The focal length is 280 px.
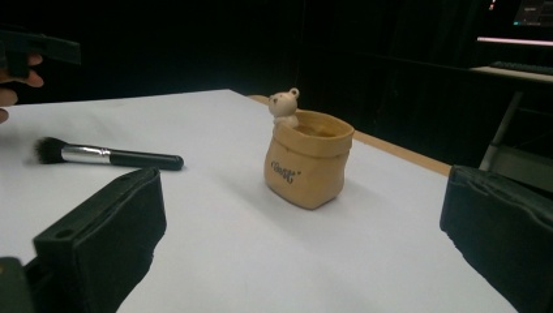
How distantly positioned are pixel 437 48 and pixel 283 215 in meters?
1.907

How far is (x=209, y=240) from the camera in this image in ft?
0.747

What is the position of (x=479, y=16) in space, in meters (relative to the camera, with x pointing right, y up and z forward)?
(1.123, 0.774, 1.553)

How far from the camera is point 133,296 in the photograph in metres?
0.176

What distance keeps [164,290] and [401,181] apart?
29.0cm

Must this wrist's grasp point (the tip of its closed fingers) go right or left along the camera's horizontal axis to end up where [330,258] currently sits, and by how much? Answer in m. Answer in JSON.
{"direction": "right", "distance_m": 0.034}

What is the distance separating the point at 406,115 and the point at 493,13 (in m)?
0.816

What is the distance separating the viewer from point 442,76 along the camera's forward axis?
100.0cm

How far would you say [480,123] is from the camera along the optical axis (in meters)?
1.752

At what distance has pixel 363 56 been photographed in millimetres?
1228

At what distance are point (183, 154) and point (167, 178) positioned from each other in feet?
0.196

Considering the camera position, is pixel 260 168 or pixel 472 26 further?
pixel 472 26

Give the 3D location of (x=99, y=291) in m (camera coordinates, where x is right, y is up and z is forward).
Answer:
(-0.037, -0.028, 0.059)

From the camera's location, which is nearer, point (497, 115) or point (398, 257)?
point (398, 257)

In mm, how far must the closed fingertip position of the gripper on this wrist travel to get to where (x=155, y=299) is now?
134

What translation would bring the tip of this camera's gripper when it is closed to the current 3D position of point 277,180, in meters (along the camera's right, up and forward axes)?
(-0.008, -0.018, 0.173)

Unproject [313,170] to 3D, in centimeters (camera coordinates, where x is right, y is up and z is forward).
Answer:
(3.4, -1.3, 25.9)

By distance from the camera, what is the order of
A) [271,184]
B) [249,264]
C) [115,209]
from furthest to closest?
1. [271,184]
2. [249,264]
3. [115,209]

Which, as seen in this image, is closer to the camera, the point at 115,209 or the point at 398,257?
the point at 115,209

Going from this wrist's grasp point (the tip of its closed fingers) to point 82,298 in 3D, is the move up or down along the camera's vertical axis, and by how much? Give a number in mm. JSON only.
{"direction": "down", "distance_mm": 21}

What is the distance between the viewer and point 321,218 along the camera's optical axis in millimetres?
270

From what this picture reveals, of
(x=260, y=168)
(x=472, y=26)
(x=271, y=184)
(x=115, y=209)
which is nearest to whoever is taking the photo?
(x=115, y=209)

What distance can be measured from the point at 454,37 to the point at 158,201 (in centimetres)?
205.3

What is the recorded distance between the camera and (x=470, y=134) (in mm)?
1802

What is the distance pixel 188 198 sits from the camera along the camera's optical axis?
278 mm

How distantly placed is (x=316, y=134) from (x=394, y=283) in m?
0.162

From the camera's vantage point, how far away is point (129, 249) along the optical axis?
0.070 metres
